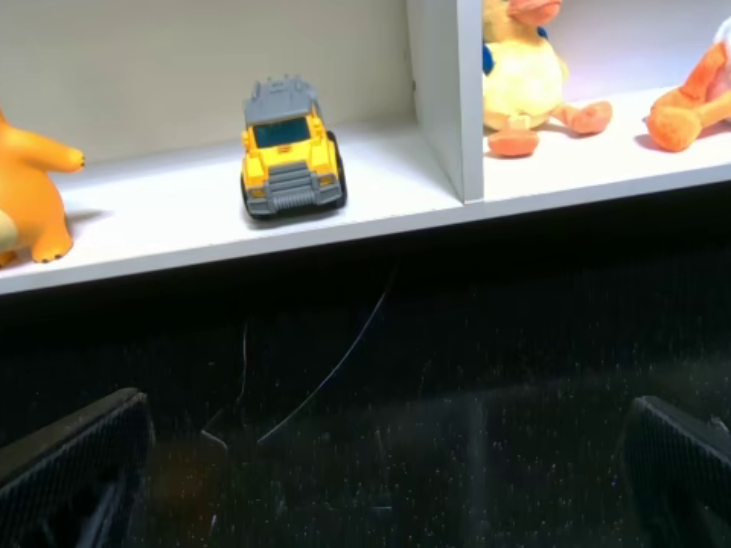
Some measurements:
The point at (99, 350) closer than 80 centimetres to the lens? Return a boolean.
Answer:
True
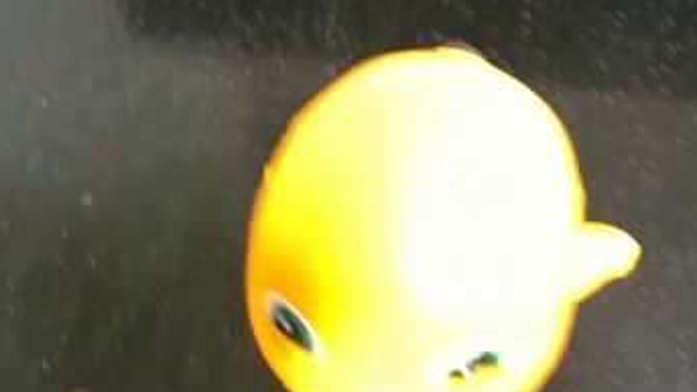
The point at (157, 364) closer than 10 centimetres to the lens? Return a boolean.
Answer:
False
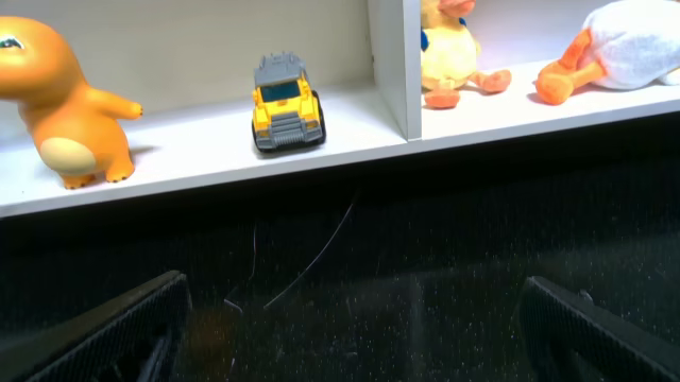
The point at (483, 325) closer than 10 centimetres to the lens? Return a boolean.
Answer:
False
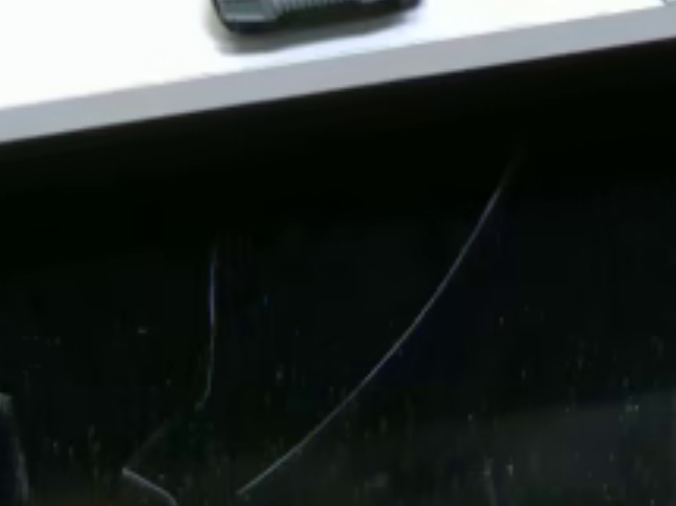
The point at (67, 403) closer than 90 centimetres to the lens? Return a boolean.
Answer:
True
